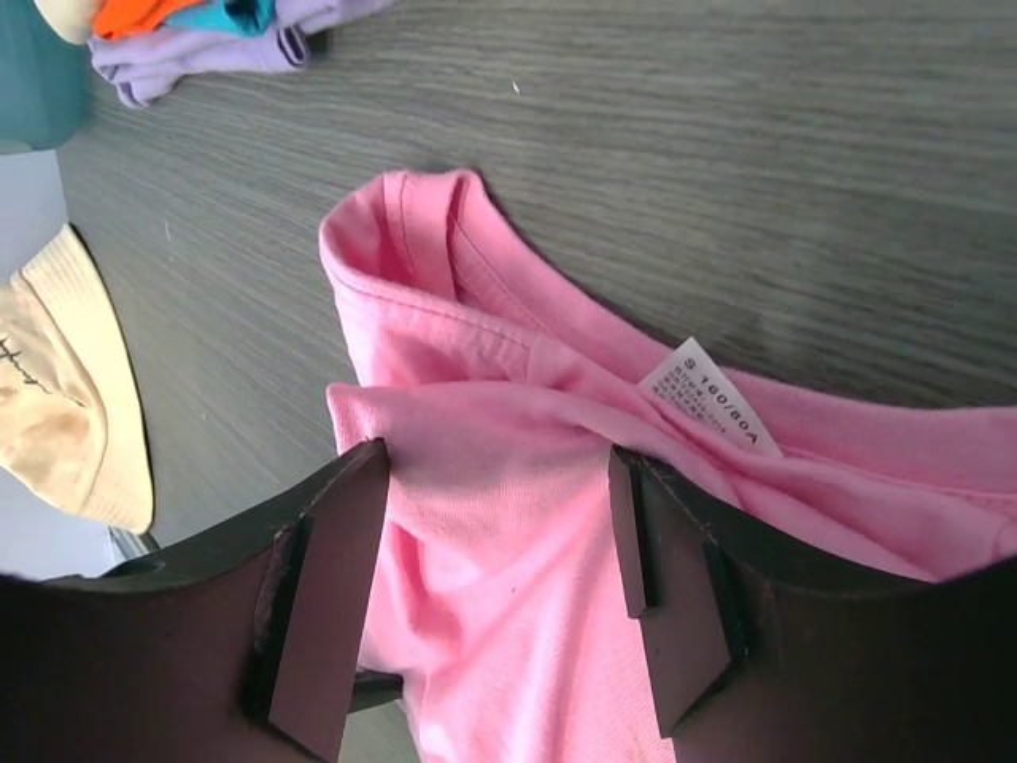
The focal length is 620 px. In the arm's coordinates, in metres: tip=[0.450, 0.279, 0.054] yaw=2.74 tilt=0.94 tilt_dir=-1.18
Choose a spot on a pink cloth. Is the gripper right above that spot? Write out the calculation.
Pink cloth: pixel (499, 377)
Spot straight below the gripper: (507, 452)
Error right in the picture ≈ -0.015 m
Error up in the picture ≈ 0.013 m
Picture right, in the arm's axes = (cos(yaw), sin(yaw)) = (cos(2.74), sin(2.74)) = (-0.920, 0.391)
Picture up, in the arm's axes = (-sin(yaw), cos(yaw)) = (-0.391, -0.920)
Move = error right × picture right + error up × picture up = -0.015 × (-0.920, 0.391) + 0.013 × (-0.391, -0.920) = (0.009, -0.018) m
Target = tip + move = (0.450, 0.279) + (0.009, -0.018) = (0.459, 0.261) m
Distance to move = √(0.009² + (-0.018)²) = 0.02012 m
Lined up (within 0.02 m)? 0.02012 ≥ 0.02, so no
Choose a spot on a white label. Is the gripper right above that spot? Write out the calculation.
White label: pixel (687, 380)
Spot straight below the gripper: (507, 452)
Error right in the picture ≈ 0.032 m
Error up in the picture ≈ 0.019 m
Picture right, in the arm's axes = (cos(yaw), sin(yaw)) = (cos(2.74), sin(2.74)) = (-0.920, 0.391)
Picture up, in the arm's axes = (-sin(yaw), cos(yaw)) = (-0.391, -0.920)
Move = error right × picture right + error up × picture up = 0.032 × (-0.920, 0.391) + 0.019 × (-0.391, -0.920) = (-0.037, -0.005) m
Target = tip + move = (0.450, 0.279) + (-0.037, -0.005) = (0.413, 0.274) m
Distance to move = √((-0.037)² + (-0.005)²) = 0.037 m
Lined up (within 0.02 m)? 0.037 ≥ 0.02, so no
